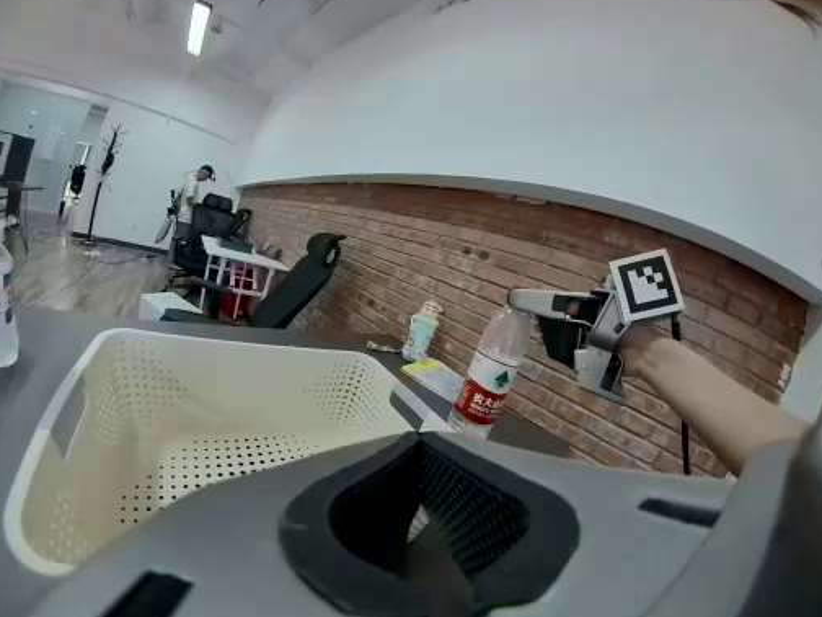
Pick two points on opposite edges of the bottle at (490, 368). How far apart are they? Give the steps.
Real size ≈ 6.4 cm
Edge pixels: (470, 360), (513, 379)
Apparent size = √((513 − 470)² + (379 − 360)²) = 47 px
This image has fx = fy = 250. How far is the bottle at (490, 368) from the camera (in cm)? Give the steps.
Distance = focal length × real size / apparent size = 250 × 6.4 / 47 = 34.0 cm
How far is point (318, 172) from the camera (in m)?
1.426
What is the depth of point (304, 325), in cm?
154.1
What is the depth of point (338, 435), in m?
0.378
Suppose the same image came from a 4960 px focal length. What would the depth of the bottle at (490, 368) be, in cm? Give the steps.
Distance = focal length × real size / apparent size = 4960 × 6.4 / 47 = 675.4 cm
